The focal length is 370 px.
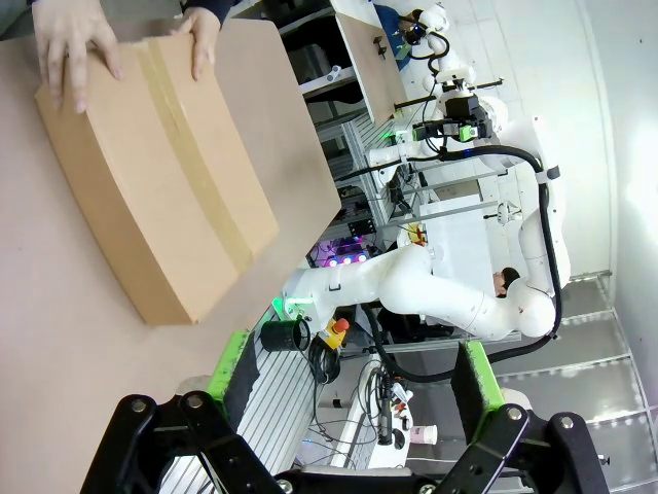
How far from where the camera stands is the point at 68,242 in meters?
0.386

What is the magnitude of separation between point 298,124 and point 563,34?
282.8cm

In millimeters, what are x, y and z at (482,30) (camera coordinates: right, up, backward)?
(1215, 1954, -2488)

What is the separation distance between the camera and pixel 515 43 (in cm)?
246.4

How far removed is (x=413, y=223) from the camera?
2.211 metres

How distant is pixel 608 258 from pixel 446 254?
96.78 inches

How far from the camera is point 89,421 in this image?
350 millimetres

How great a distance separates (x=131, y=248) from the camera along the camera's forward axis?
409 millimetres

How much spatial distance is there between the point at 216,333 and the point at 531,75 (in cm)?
321.1

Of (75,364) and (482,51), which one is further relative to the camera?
(482,51)

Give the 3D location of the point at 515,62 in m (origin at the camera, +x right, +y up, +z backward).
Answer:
(1.509, 1.713, -2.552)

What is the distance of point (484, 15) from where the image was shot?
241.1 centimetres

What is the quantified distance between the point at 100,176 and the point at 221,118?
8.84 inches

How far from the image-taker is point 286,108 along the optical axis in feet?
3.175

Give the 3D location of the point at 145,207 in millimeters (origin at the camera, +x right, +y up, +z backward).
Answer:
(-225, 69, -395)

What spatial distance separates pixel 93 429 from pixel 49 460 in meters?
0.075

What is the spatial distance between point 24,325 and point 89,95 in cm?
26.8

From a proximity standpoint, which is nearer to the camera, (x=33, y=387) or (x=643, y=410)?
(x=33, y=387)

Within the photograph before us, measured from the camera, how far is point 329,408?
3.414ft

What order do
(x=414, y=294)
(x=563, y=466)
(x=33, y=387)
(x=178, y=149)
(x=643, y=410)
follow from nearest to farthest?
(x=563, y=466) < (x=33, y=387) < (x=178, y=149) < (x=414, y=294) < (x=643, y=410)

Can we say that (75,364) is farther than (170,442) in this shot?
Yes

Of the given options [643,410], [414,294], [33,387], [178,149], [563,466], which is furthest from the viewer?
[643,410]

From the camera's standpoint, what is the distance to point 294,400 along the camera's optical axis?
0.908 metres
